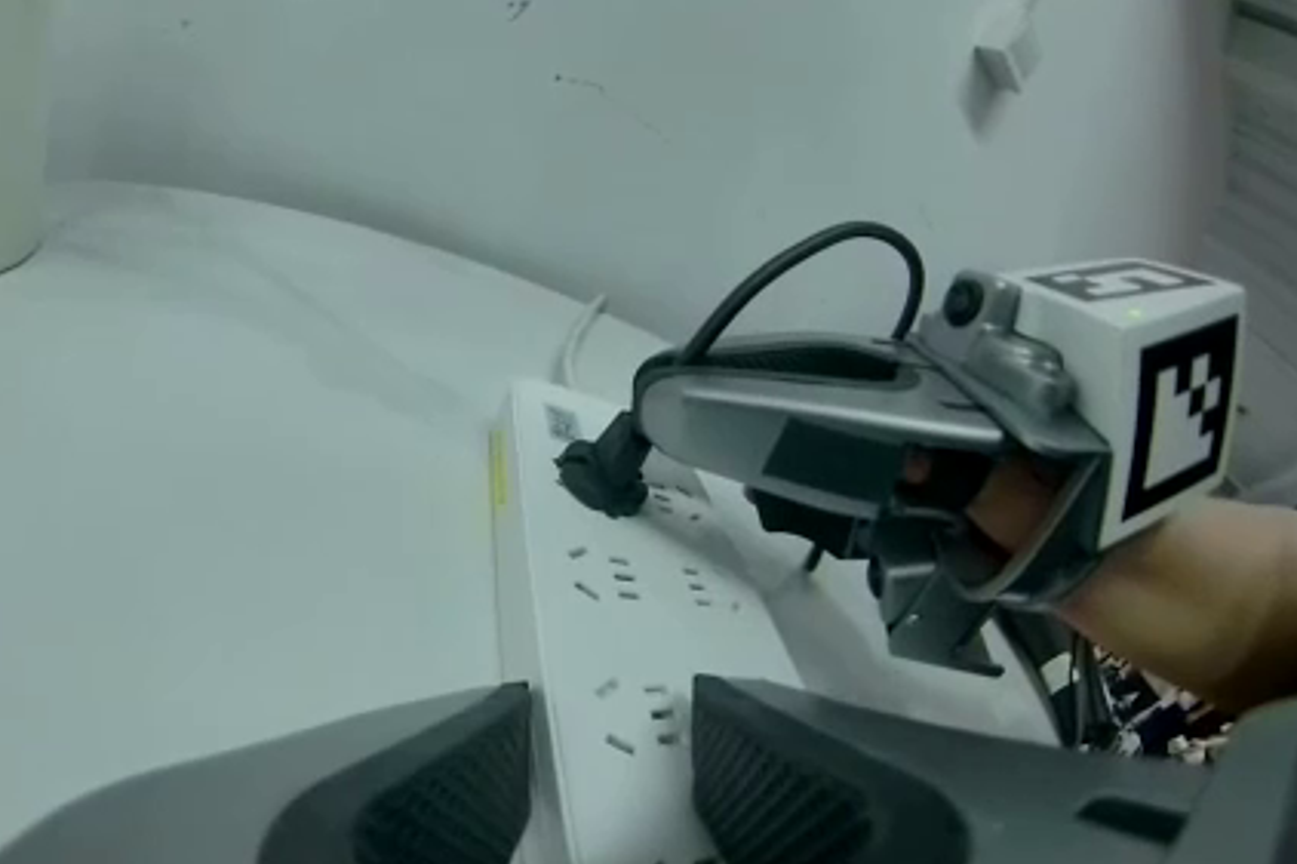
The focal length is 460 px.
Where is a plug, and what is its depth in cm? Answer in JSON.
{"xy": [603, 475], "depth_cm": 14.0}
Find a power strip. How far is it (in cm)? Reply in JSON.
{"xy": [619, 687], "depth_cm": 10.8}
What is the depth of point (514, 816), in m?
0.08
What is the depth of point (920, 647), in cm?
15.3
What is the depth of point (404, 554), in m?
0.14
